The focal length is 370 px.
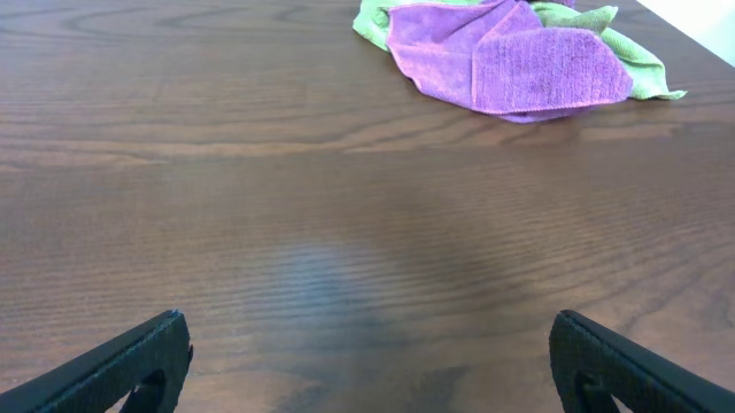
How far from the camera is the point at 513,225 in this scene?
276 mm

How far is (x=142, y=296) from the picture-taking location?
22.4 cm

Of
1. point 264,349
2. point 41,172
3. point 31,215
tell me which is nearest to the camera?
point 264,349

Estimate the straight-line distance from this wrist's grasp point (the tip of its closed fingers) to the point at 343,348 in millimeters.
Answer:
127

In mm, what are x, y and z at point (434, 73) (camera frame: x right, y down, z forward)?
(72, -134, 380)

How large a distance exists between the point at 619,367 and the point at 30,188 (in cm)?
35.9

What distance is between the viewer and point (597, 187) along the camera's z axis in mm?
308

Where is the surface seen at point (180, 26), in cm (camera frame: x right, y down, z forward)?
(-21.7, -21.1, 43.8)

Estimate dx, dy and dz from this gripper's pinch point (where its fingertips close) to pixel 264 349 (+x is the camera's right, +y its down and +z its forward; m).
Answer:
(-0.056, 0.047, 0.114)

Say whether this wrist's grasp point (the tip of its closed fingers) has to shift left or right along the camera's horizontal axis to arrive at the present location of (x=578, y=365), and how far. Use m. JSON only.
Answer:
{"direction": "right", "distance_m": 0.049}

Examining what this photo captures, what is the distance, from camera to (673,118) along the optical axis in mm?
379

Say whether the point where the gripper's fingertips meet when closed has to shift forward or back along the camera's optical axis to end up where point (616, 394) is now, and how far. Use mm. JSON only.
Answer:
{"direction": "back", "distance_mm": 23}

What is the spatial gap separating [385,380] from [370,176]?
0.15m

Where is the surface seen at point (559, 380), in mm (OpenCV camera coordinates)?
(49, 44, 92)

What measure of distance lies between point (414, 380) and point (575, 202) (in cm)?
19.5

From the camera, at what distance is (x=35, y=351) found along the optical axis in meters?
0.20

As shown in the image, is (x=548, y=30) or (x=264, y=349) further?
(x=548, y=30)

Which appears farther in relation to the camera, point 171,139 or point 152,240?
point 171,139

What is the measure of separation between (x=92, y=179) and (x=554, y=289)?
1.120ft

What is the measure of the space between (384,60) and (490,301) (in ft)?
0.96

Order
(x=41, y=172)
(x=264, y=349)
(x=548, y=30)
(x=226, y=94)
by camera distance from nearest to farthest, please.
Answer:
1. (x=264, y=349)
2. (x=41, y=172)
3. (x=548, y=30)
4. (x=226, y=94)

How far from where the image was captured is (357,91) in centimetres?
37.4

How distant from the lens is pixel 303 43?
429mm

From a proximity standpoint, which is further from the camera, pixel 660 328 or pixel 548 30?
pixel 548 30

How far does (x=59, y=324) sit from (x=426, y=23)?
1.332 ft

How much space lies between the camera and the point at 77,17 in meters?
0.44

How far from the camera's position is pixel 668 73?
43.7cm
